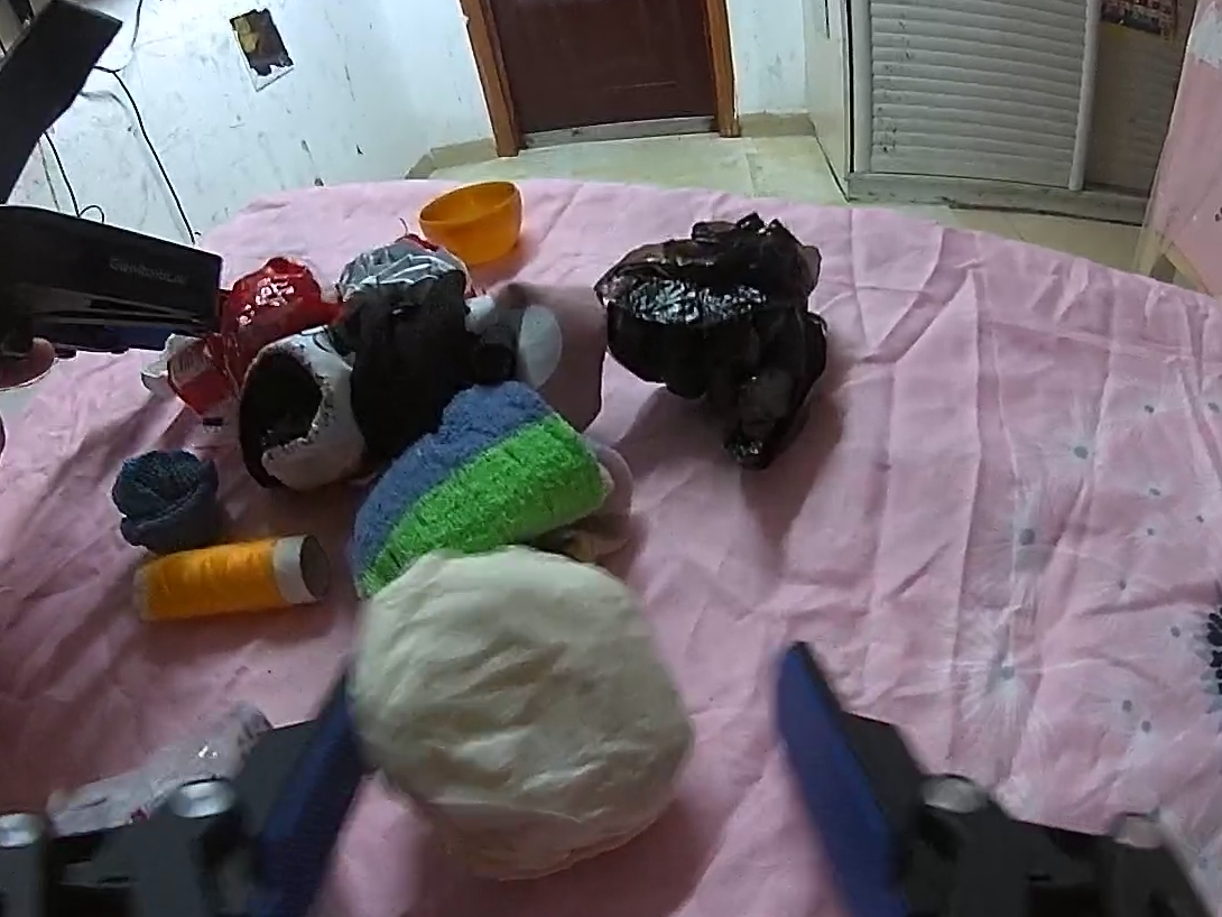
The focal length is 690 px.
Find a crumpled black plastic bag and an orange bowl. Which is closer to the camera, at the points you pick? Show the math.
Crumpled black plastic bag: at (723, 325), depth: about 15.8 cm
Orange bowl: at (473, 215), depth: about 26.4 cm
Comparison: 15.8 < 26.4
Answer: crumpled black plastic bag
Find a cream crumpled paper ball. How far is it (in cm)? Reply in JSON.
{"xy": [521, 712], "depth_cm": 9.4}
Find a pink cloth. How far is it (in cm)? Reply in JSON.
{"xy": [964, 510], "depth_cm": 14.5}
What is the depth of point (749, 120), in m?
2.18
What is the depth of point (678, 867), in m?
0.11
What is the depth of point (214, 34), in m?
1.20
